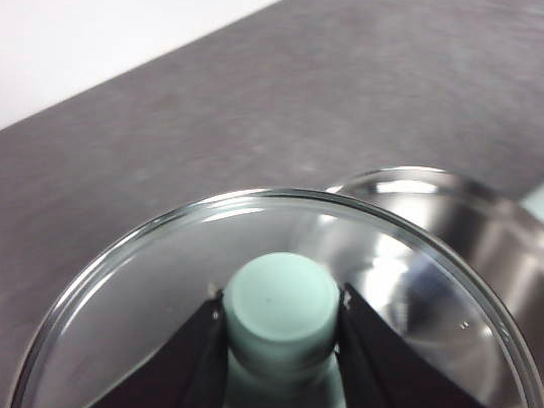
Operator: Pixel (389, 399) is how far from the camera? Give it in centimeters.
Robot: 7.3 cm
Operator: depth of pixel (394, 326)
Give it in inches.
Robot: 6.7 in
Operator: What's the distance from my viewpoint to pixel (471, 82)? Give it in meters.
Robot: 0.585 m
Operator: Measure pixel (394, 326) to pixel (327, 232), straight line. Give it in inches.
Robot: 1.7 in
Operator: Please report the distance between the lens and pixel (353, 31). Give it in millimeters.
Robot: 660 mm
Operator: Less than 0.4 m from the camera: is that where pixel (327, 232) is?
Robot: Yes
